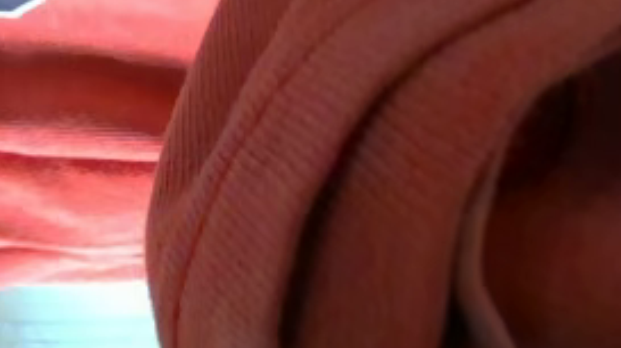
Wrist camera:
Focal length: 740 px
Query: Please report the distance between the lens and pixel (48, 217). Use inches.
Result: Along the camera's viewing axis, pixel (48, 217) is 6.8 inches out.
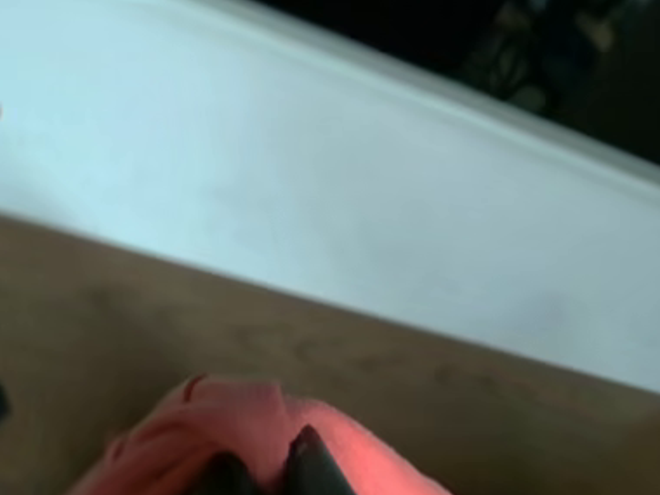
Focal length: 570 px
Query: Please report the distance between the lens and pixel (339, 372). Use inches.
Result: Along the camera's viewing axis, pixel (339, 372) is 32.2 inches out.
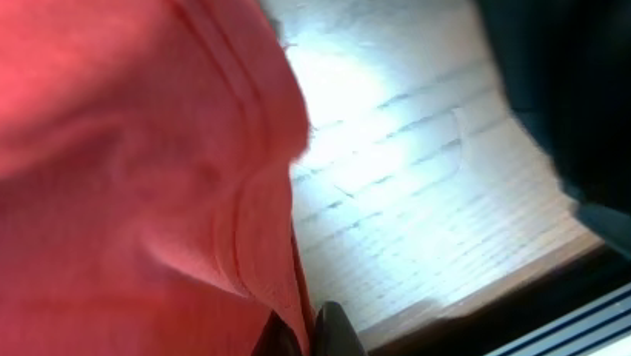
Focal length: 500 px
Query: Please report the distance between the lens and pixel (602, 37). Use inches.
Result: Along the camera's viewing axis, pixel (602, 37) is 5.4 inches out.
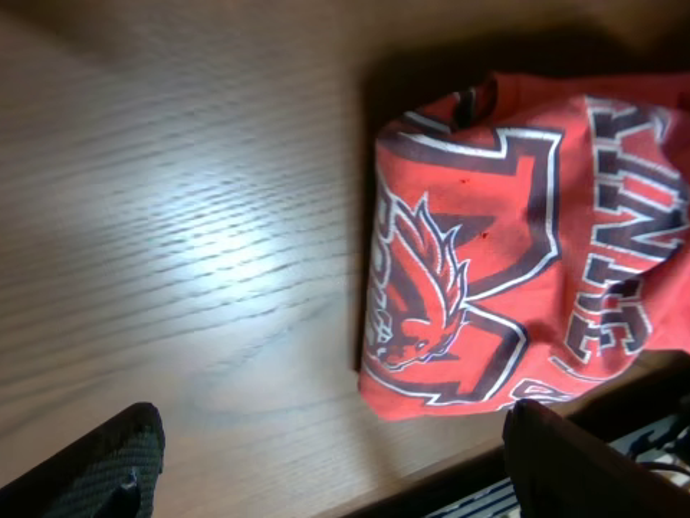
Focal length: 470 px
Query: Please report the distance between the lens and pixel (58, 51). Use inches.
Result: Along the camera's viewing axis, pixel (58, 51) is 5.3 inches out.
